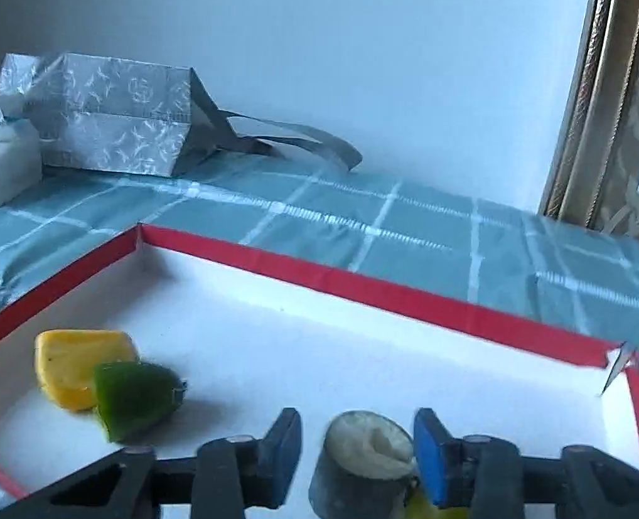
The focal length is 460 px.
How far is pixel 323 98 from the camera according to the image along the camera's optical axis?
67.3cm

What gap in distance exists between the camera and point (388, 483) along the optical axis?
0.131m

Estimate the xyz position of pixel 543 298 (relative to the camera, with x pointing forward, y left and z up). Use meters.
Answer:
(0.340, -0.177, -0.028)

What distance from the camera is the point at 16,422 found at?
17.8 cm

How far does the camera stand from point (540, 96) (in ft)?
1.882

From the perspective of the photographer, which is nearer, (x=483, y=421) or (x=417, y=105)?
(x=483, y=421)

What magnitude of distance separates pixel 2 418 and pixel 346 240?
28.8cm

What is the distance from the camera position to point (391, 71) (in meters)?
0.627

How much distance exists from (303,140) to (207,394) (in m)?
0.380

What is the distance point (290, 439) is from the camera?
0.360 ft

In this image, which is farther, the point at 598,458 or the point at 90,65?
the point at 90,65

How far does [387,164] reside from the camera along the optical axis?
0.682 meters

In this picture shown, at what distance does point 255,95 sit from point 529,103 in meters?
0.409

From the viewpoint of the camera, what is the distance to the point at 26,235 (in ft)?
1.125

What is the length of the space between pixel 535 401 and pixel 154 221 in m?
0.324

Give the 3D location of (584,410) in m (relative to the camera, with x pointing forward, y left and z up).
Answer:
(0.219, -0.146, -0.081)

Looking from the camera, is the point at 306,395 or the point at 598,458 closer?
the point at 598,458

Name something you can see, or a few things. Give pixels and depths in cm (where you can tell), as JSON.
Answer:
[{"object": "red-walled tray", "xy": [373, 290], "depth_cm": 26.4}, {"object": "yellow-green fruit", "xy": [433, 518]}]
